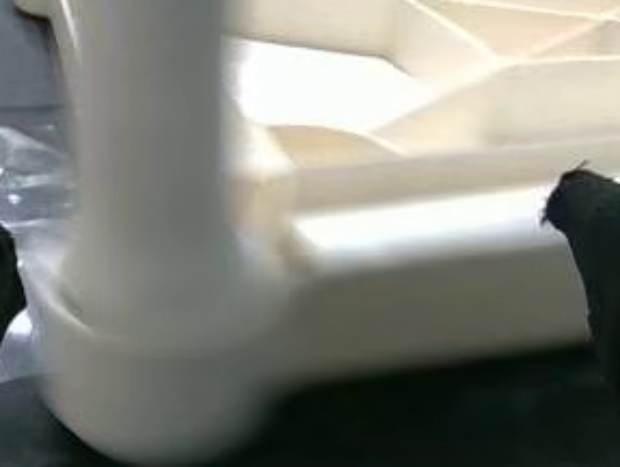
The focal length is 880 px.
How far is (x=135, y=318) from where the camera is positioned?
0.173 m

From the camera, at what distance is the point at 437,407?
0.692 feet

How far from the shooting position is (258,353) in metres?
0.189

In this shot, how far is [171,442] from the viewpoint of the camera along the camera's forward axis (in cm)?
18.7

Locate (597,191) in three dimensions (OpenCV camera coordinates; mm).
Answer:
(33, -5, 104)

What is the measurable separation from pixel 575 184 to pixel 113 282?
9.4 centimetres

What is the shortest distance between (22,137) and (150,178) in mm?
179

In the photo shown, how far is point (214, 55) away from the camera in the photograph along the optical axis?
0.150 meters

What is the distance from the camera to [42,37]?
1.338ft

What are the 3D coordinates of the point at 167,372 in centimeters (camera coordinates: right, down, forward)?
(-2.9, 2.8, 17.8)

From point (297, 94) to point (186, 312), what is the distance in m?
0.172

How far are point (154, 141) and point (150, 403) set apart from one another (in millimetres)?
58

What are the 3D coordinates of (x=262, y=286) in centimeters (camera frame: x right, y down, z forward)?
(-1.0, 1.1, 18.3)

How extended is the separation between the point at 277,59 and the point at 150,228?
22.1 cm

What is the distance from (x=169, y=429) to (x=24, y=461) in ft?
0.108

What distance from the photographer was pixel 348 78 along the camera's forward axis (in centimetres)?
33.7

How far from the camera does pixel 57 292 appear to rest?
0.593 feet

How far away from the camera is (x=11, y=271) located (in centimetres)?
10.0
